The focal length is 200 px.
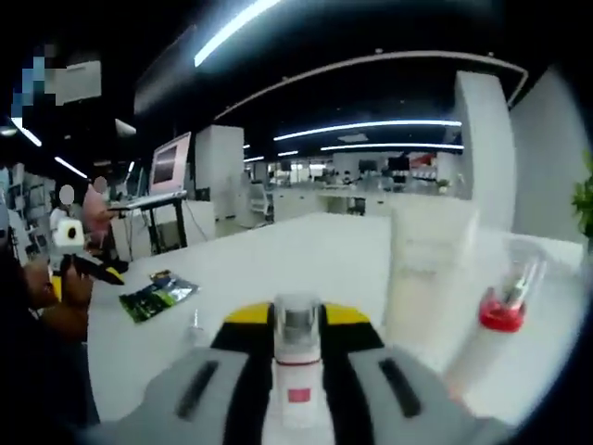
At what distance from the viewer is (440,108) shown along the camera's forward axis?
8.596 feet

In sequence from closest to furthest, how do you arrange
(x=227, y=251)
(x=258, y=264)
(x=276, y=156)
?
(x=258, y=264)
(x=227, y=251)
(x=276, y=156)

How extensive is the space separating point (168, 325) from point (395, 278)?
1.016 feet

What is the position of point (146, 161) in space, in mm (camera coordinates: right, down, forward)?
(-1224, -482, 1207)

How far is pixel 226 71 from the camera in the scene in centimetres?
225.2

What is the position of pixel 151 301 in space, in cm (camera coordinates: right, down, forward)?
(-27.0, 15.3, 26.8)

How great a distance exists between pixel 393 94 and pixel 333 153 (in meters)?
2.183

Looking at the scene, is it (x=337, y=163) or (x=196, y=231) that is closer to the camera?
(x=196, y=231)

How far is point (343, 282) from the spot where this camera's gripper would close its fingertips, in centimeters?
26.2

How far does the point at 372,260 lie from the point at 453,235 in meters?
0.405

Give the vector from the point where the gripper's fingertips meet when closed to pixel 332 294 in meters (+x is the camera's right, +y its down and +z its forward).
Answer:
(0.054, 0.077, 0.199)

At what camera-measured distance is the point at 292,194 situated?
3.098 metres

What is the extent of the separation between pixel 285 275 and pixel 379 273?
8.16 inches

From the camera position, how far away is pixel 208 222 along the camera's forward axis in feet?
6.979

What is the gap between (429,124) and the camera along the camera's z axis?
323.7cm

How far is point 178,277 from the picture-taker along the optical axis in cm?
37.8

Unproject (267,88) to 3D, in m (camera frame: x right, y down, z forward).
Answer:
(-0.503, -2.353, 2.880)

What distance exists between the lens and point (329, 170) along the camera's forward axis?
4.625 metres

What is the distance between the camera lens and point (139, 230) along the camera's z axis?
1.434m

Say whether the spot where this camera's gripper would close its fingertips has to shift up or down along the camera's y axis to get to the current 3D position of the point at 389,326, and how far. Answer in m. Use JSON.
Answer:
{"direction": "down", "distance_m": 0.021}

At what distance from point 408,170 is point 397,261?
4867mm

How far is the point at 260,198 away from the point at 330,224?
2.810 metres

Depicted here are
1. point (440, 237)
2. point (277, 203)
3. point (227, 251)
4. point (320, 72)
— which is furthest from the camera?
point (277, 203)

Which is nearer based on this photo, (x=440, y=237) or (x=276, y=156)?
(x=440, y=237)

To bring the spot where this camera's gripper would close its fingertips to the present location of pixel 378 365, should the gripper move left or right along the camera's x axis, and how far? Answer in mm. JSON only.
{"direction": "right", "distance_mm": 19}

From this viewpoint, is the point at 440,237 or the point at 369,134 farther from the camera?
the point at 369,134

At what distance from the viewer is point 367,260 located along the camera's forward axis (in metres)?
0.460
